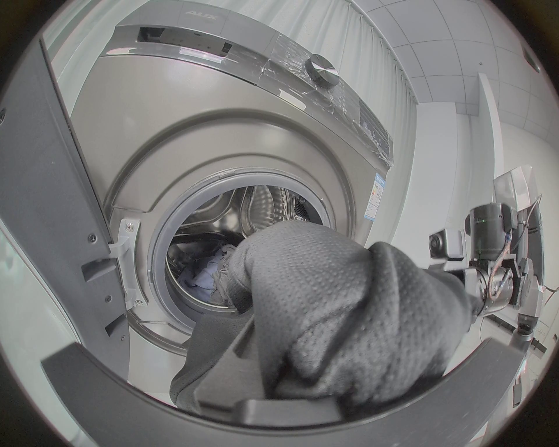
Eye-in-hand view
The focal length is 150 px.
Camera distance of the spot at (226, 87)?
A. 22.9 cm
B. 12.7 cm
B.
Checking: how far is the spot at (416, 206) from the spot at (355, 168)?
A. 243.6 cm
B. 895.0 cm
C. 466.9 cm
A.
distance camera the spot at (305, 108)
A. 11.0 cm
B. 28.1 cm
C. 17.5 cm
C.
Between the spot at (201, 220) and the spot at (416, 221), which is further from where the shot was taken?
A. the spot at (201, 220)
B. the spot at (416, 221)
B.
